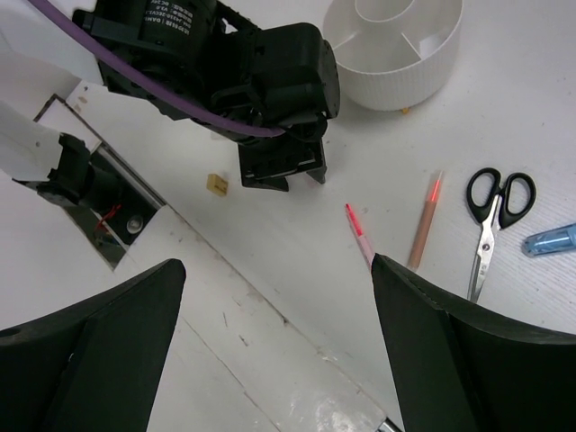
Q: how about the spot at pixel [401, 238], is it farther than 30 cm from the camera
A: Yes.
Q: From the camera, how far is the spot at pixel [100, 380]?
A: 8.4 cm.
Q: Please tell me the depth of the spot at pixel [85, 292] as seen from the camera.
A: 54.4 cm.
